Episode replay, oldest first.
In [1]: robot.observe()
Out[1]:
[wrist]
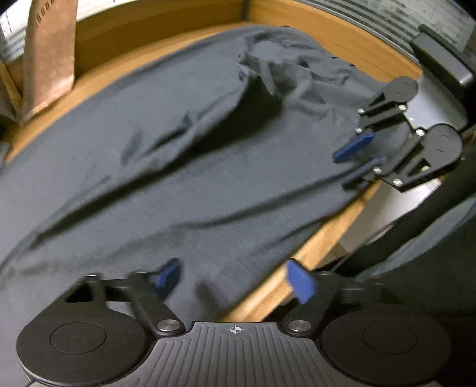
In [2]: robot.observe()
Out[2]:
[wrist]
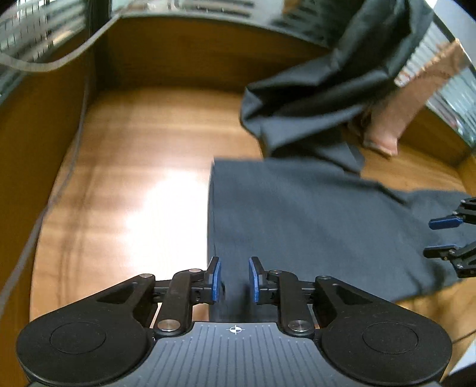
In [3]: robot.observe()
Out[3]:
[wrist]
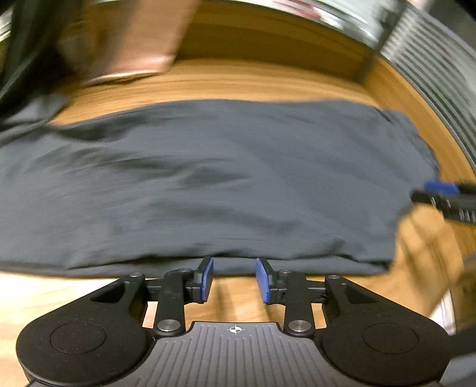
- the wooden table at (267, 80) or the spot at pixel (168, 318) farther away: wooden table at (267, 80)
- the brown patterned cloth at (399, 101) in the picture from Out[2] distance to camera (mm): 329
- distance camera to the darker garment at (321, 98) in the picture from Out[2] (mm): 266
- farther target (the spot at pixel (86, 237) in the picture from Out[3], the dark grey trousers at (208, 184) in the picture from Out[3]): dark grey trousers at (208, 184) in the picture from Out[3]
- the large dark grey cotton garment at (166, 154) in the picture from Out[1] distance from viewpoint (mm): 215
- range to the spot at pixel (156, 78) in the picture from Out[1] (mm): 289
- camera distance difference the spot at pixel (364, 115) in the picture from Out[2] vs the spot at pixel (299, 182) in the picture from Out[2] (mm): 78
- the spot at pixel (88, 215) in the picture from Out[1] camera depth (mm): 186
